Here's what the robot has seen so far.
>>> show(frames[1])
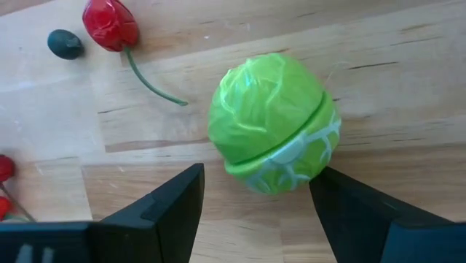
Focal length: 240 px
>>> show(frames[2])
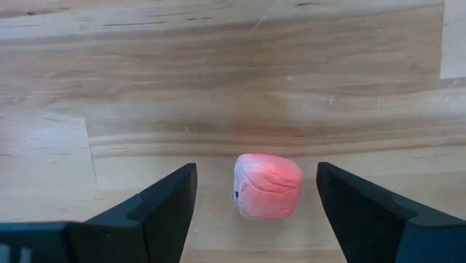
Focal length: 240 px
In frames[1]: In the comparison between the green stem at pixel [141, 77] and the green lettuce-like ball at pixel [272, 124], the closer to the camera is the green lettuce-like ball.
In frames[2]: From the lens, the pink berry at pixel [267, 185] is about 4 in away.
